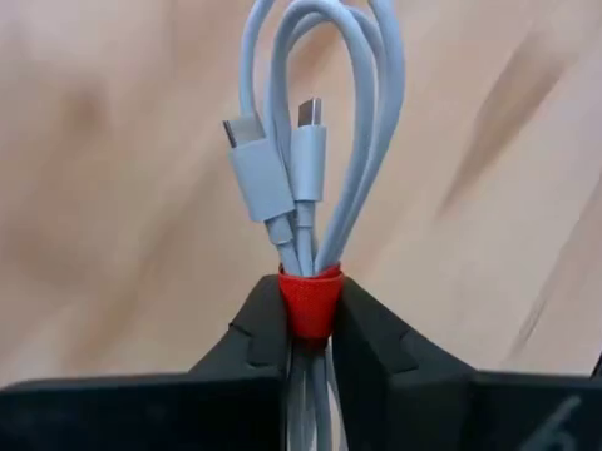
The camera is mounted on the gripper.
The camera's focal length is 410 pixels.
<question>Depth to the surface at <55, 363>, please. Answer in a sentence.</question>
<answer>I'd say 160 millimetres.</answer>
<question>How far away from the viewer does the surface at <549, 193> sit? Tell me briefly.</question>
<answer>Roughly 239 millimetres.</answer>
<question>I need the actual distance from the surface at <28, 295> to the surface at <211, 102>, not the on-screen one. Tell me briefly.</question>
<answer>112 millimetres</answer>
<question>How far is the surface at <25, 143> away from the surface at <55, 363>? Answer in a sentence.</question>
<answer>They're about 91 millimetres apart.</answer>
<question>Give the 3D distance separating the surface at <237, 57> and the surface at <183, 295>. Tell me briefly.</question>
<answer>Just about 111 millimetres.</answer>
